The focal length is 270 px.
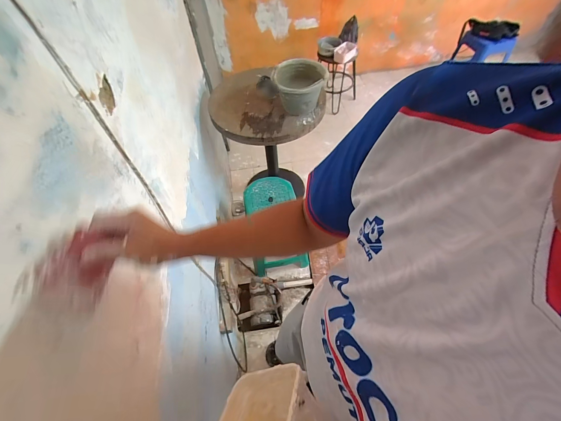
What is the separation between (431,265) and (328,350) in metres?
0.221

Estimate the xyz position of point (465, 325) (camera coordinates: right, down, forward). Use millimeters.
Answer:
(127, 79, 184)

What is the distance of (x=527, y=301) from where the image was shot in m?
0.156

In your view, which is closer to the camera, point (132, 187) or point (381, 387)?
point (381, 387)

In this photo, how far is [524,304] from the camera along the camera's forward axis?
157 mm

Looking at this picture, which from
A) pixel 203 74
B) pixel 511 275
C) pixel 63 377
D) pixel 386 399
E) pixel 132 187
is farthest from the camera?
pixel 203 74

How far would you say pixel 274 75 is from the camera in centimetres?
125.8

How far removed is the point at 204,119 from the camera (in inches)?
64.84

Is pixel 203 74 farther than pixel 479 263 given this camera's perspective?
Yes

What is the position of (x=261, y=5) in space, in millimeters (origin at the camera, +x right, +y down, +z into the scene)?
(-163, -1755, 2301)

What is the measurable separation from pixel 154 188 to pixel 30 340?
434 millimetres

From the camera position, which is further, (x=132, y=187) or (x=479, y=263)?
(x=132, y=187)

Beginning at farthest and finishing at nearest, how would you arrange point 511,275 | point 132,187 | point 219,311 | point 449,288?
point 219,311 > point 132,187 > point 449,288 > point 511,275

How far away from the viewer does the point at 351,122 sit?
2593 mm

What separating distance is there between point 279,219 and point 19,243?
33.6 centimetres

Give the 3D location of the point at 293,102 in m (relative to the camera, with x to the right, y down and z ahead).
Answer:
(0.056, -0.483, 1.201)

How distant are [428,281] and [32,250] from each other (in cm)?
41.8

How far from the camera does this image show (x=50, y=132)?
0.373 metres

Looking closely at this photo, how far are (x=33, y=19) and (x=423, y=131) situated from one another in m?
0.511

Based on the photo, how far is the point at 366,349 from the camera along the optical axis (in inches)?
11.18

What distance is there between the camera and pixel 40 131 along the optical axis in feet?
1.164

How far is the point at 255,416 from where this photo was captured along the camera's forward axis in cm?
35.1

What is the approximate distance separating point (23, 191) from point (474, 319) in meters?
0.464
